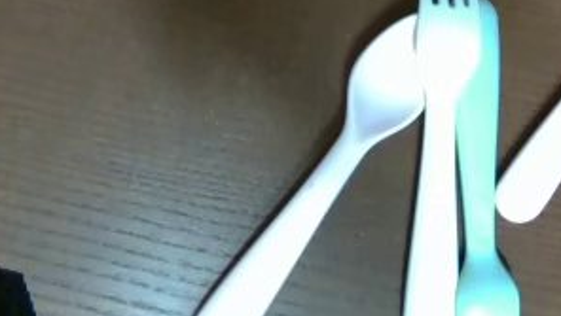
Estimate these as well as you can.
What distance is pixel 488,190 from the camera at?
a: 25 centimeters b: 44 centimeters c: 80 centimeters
a
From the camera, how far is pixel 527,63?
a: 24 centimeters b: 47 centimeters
a
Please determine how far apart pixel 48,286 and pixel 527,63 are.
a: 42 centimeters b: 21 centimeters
b
